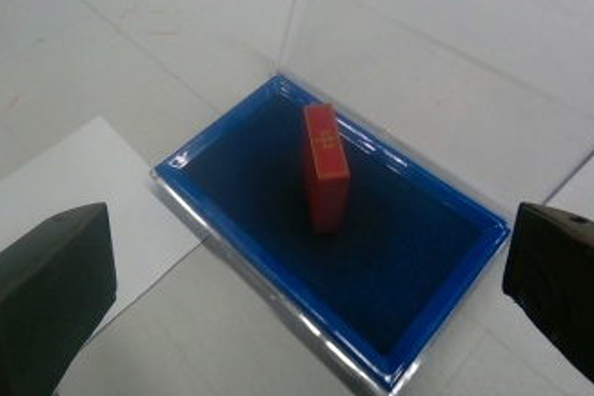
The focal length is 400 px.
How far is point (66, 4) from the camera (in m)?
0.282
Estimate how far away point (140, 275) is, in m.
0.174
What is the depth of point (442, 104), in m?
0.212
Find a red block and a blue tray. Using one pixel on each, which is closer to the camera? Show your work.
Red block: at (327, 171), depth ≈ 12.5 cm
Blue tray: at (378, 278), depth ≈ 15.1 cm
Depths: 12.5 < 15.1
Closer to the camera: red block
